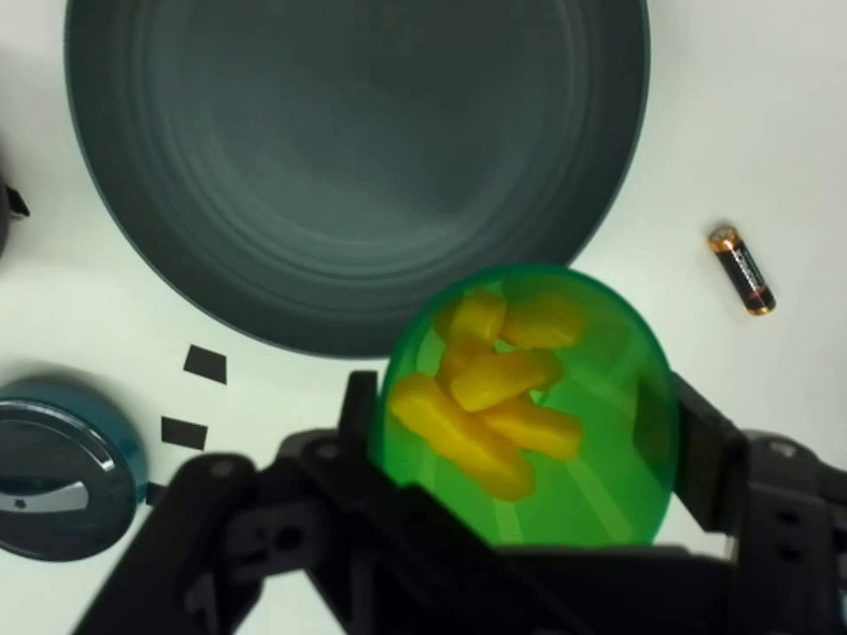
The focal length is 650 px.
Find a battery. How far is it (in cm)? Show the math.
Position in the image: (743, 269)
Endpoints: (716, 226), (767, 313)
Size in pixels = sqrt((767 - 716)^2 + (313 - 226)^2) = 101 px
Real size ≈ 5.3 cm
Distance = focal length * real size / size in pixels = 650 * 5.3 / 101 = 34.1 cm
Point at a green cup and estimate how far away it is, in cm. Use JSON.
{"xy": [603, 405], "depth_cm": 16.0}
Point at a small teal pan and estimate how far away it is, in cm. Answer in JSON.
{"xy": [38, 467], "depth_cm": 35.8}
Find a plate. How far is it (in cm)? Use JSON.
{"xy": [365, 124], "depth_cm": 30.8}
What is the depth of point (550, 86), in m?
0.295
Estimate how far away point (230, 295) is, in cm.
32.4
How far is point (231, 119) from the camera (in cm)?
30.9
